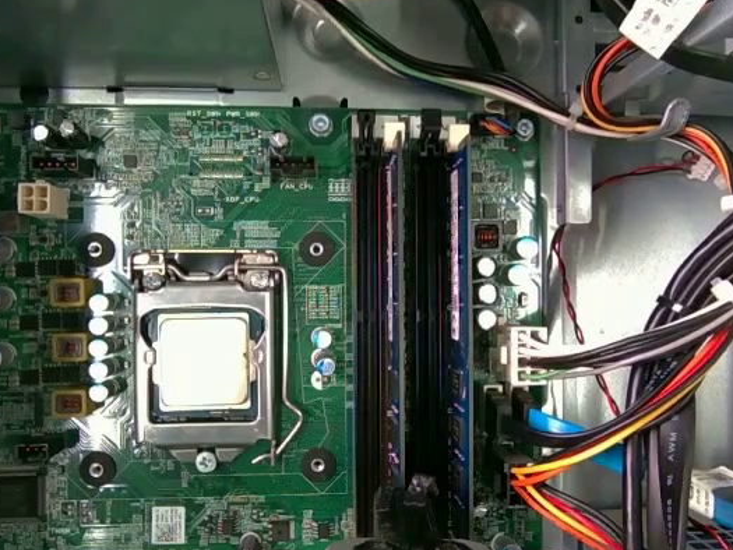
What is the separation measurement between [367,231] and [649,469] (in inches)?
4.41

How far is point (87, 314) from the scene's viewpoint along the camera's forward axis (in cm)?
18.4

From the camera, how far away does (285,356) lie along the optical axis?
7.33 inches

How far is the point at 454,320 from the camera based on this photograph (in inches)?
7.02

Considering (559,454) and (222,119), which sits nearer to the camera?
(559,454)

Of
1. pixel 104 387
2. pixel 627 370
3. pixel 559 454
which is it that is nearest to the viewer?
pixel 559 454

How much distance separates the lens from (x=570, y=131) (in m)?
0.204

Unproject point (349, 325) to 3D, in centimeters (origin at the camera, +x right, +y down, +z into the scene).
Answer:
(-0.6, 1.8, 19.3)

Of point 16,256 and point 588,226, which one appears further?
point 588,226

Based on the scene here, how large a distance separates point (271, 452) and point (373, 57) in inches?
5.46

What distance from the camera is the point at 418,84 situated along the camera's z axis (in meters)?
0.206

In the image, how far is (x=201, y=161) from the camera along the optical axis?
192 millimetres

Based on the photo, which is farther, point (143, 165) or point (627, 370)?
point (627, 370)

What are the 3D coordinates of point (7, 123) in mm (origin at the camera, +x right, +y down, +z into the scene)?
(-121, -51, 187)

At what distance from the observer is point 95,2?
142 millimetres

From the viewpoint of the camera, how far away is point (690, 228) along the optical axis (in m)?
0.221

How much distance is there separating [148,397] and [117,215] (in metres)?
0.062

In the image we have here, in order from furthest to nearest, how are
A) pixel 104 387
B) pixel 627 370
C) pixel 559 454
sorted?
pixel 627 370 > pixel 104 387 > pixel 559 454

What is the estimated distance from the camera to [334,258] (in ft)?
0.636

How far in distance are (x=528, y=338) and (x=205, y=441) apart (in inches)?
4.39

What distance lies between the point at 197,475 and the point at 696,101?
22.2 cm

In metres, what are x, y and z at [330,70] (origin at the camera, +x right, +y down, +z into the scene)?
(-0.013, -0.075, 0.206)

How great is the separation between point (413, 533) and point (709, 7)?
13.7cm
